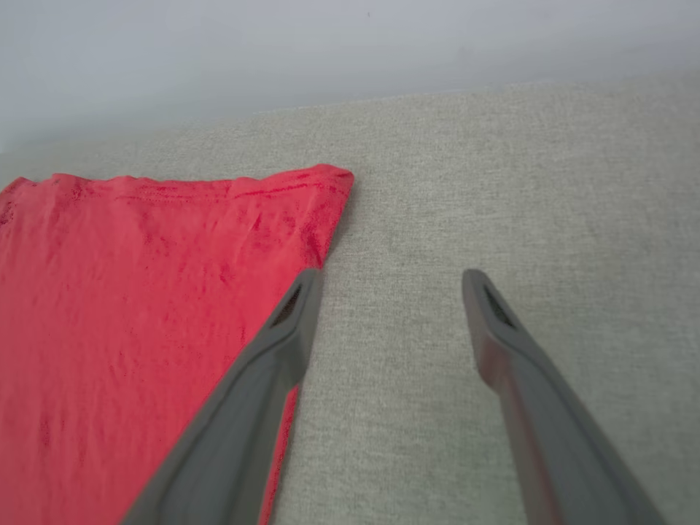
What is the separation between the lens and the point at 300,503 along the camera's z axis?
0.552 feet

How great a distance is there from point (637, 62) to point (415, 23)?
23.3cm

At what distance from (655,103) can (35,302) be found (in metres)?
0.450

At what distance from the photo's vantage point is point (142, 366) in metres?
0.222

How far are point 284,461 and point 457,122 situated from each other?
0.229 meters

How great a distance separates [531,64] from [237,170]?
1.045 ft

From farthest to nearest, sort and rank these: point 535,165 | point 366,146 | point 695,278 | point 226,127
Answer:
1. point 226,127
2. point 366,146
3. point 535,165
4. point 695,278

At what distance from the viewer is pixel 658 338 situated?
0.151 m

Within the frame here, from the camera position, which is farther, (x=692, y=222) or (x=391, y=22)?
(x=391, y=22)

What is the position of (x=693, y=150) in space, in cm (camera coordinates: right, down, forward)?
(20.1, -6.6, 18.3)

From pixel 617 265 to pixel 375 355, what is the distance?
13.3 centimetres

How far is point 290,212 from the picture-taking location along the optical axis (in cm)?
23.9

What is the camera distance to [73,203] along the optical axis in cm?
31.4

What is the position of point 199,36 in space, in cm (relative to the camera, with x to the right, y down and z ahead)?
(-16.0, -24.2, 38.6)

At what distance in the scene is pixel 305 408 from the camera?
0.603ft

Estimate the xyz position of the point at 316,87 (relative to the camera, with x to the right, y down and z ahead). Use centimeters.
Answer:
(-4.0, -20.9, 42.8)

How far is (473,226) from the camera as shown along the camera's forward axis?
0.650 feet

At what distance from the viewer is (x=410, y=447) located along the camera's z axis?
0.163 m

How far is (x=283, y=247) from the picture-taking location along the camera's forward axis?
228mm

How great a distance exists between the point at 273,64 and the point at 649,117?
368 millimetres

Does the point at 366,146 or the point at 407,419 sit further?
the point at 366,146

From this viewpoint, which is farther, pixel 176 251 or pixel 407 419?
pixel 176 251

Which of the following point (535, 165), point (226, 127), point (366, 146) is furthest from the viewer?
point (226, 127)
